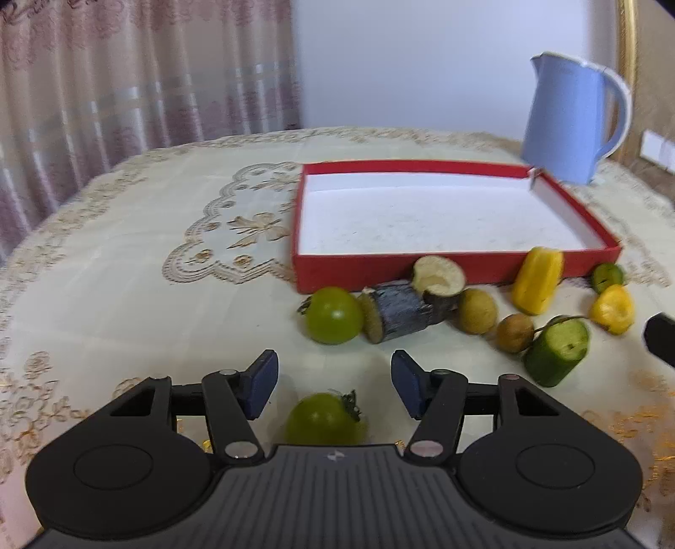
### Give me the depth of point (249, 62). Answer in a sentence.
The estimated depth of point (249, 62) from the camera is 970 millimeters.

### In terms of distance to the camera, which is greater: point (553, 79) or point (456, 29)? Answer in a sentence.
In this photo, of point (553, 79) and point (456, 29), the more distant one is point (456, 29).

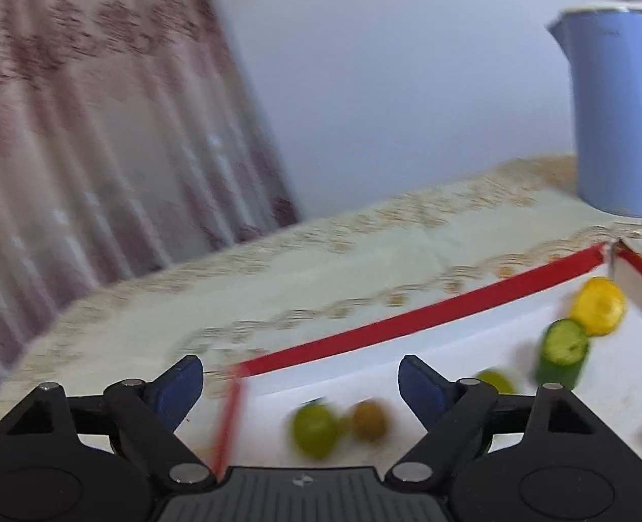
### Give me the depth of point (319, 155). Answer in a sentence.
The estimated depth of point (319, 155) from the camera is 1233 millimeters.

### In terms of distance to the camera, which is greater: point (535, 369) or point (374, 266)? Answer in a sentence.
In this photo, of point (535, 369) and point (374, 266), the more distant one is point (374, 266).

